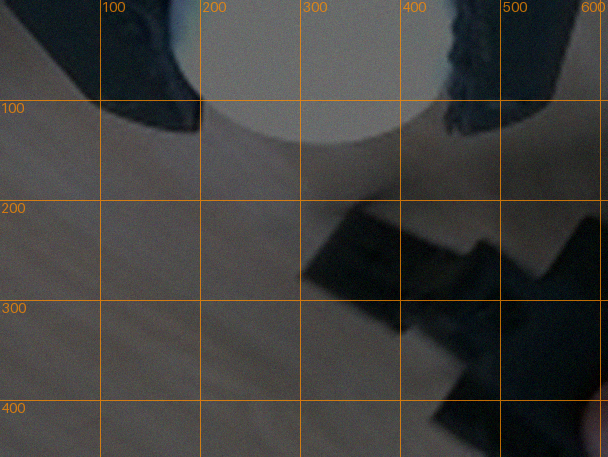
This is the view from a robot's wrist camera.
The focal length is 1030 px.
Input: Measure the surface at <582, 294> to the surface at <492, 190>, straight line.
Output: Close to 2.5 inches.
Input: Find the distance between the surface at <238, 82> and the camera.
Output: I'd say 3.7 inches.
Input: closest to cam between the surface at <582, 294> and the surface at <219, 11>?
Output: The surface at <219, 11> is closer to the camera.
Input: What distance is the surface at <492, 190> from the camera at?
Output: 11.0 inches, roughly.
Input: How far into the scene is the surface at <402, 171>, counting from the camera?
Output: Close to 10.7 inches.
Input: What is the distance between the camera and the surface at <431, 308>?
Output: Close to 9.1 inches.
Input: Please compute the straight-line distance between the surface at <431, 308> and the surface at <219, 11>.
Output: My estimate is 6.0 inches.
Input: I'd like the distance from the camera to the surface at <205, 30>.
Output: It's roughly 3.5 inches from the lens.
